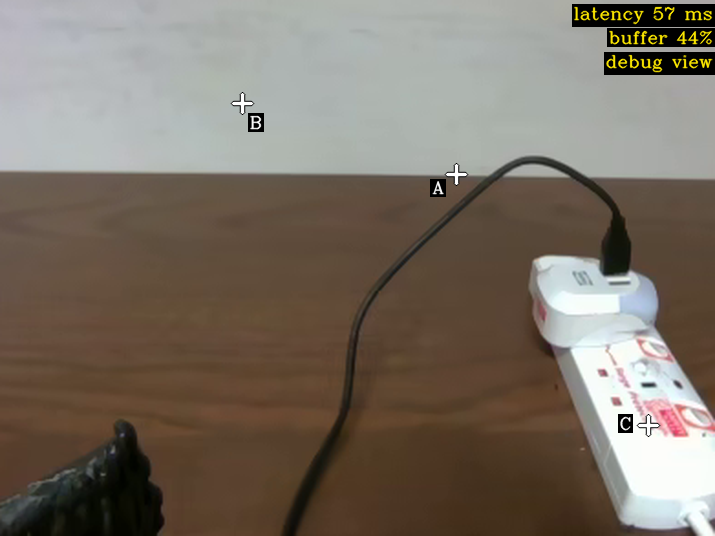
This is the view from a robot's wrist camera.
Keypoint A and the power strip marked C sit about 382 mm from each other.
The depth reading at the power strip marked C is 277 mm.
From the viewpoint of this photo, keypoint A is 614 mm away.
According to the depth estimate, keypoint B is 589 mm from the camera.
